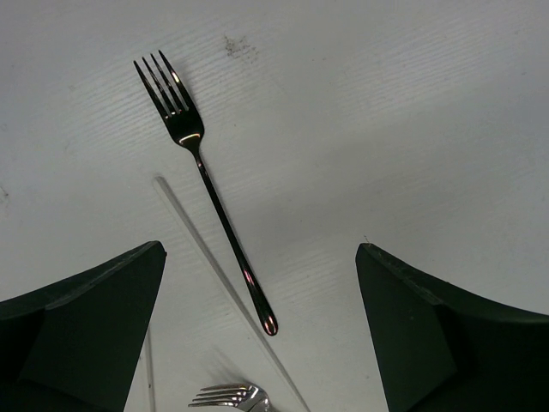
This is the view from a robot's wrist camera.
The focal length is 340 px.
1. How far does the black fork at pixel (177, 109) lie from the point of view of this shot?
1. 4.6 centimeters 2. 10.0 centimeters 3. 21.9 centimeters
3. 21.9 centimeters
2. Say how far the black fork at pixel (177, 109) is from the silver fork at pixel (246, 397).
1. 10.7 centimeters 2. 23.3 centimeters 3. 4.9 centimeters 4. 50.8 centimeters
2. 23.3 centimeters
